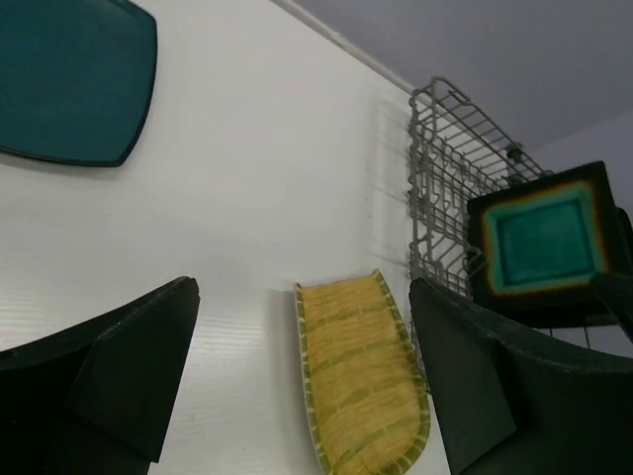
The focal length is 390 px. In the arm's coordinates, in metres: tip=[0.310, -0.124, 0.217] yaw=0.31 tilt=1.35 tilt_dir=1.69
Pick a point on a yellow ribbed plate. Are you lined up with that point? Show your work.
Yellow ribbed plate: at (363, 385)
Spot straight below the gripper: (143, 344)
Gap right in the image ~ 0.232 m
Gap up in the image ~ -0.025 m
Image right, in the arm's axes = (cos(yaw), sin(yaw)) = (cos(0.31), sin(0.31)) = (0.952, 0.305)
Image up, in the arm's axes = (-sin(yaw), cos(yaw)) = (-0.305, 0.952)
Move = gap right * image right + gap up * image up = 0.232 * (0.952, 0.305) + (-0.025) * (-0.305, 0.952) = (0.228, 0.047) m
Goal = tip + move = (0.310, -0.124) + (0.228, 0.047) = (0.538, -0.077) m
Length of the move = sqrt(0.228**2 + 0.047**2) = 0.233 m
Lined up (within 0.02 m)? 0.233 >= 0.02, so no
